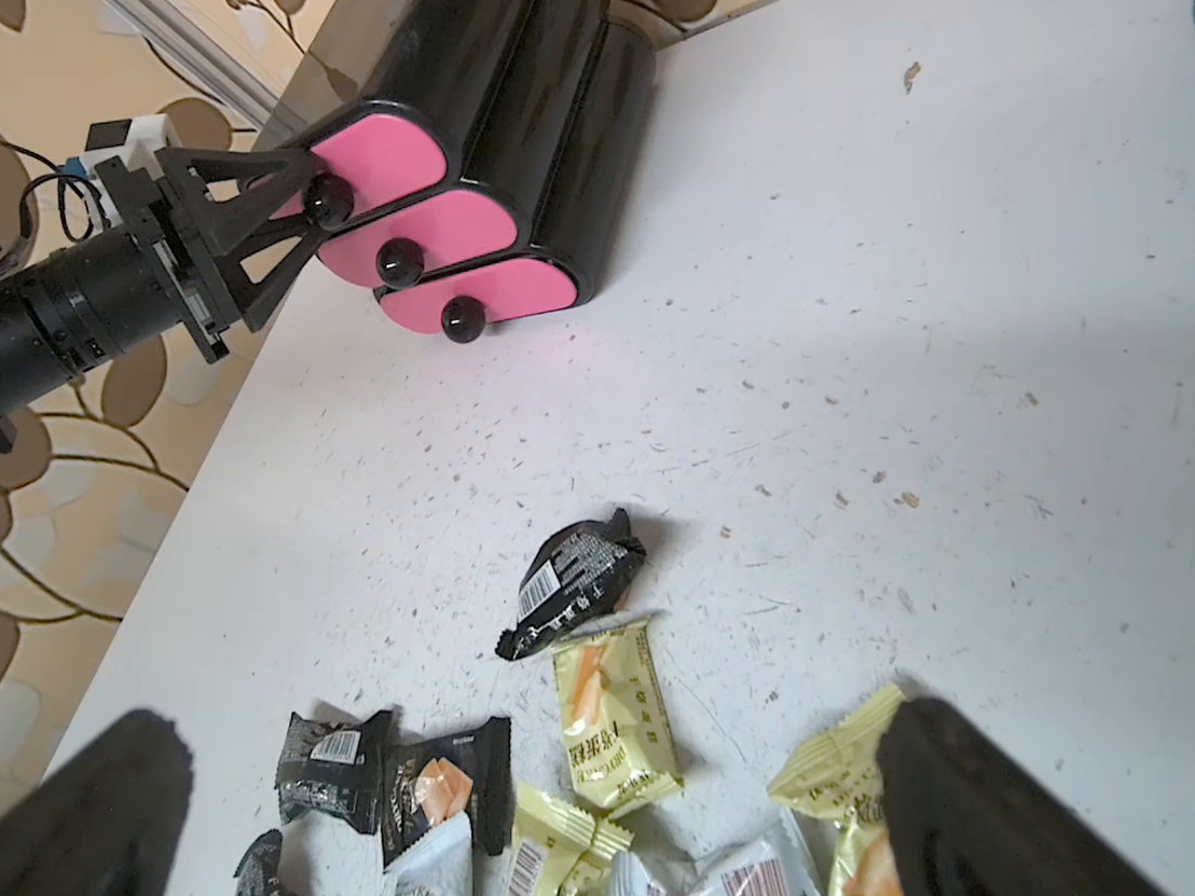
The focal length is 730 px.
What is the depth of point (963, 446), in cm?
27.6
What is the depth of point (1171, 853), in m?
0.193
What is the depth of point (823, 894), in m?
0.228
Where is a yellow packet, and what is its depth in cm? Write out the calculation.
Location: (613, 712)
Edge pixels: (562, 731), (664, 709)
Size in the image = sqrt((664 - 562)^2 + (731 - 709)^2) = 104 px
Real size ≈ 4.4 cm
Distance = focal length * real size / size in the image = 730 * 4.4 / 104 = 30.9 cm
